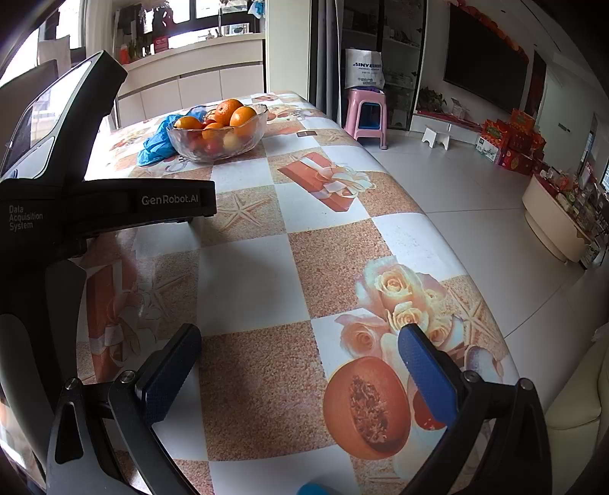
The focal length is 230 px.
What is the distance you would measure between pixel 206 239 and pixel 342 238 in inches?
3.83

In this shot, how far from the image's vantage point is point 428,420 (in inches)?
3.13

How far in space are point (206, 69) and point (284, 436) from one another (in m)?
1.734

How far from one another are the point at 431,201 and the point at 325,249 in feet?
4.362

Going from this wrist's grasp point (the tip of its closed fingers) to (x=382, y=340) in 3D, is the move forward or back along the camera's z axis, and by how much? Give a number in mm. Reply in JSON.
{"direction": "back", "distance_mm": 18}

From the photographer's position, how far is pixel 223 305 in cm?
12.6

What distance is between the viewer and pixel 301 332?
0.116 meters

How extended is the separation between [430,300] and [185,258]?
161mm

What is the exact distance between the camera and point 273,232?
0.164 m

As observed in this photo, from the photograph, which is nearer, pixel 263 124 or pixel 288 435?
pixel 288 435

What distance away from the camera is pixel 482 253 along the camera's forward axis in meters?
0.933

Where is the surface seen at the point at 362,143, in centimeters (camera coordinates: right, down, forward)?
(50.5, -92.8, 164.4)

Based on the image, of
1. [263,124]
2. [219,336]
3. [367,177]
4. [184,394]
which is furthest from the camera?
[263,124]

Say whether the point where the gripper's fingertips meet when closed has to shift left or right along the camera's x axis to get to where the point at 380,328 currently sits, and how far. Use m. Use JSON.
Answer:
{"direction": "right", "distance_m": 0.042}

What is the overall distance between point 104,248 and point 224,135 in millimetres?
161

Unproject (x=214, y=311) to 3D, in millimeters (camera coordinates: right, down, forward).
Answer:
(-47, 29, 124)

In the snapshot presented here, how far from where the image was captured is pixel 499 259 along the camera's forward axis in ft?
2.979

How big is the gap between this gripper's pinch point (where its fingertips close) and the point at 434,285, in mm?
87

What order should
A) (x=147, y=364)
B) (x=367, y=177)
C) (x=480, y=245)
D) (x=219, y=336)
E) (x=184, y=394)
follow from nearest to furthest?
(x=147, y=364) → (x=184, y=394) → (x=219, y=336) → (x=367, y=177) → (x=480, y=245)

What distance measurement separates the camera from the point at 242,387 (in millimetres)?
97

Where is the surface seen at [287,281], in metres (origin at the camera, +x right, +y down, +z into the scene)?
(-0.007, 0.012, 0.137)

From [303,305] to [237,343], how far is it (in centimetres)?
4.1

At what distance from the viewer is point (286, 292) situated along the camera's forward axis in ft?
0.434

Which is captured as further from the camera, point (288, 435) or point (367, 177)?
point (367, 177)

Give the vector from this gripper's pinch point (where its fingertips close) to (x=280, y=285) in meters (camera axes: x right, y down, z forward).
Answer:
(-0.012, -0.022, 0.006)

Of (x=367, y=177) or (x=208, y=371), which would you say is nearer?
(x=208, y=371)

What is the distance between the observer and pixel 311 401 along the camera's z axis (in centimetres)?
9.3
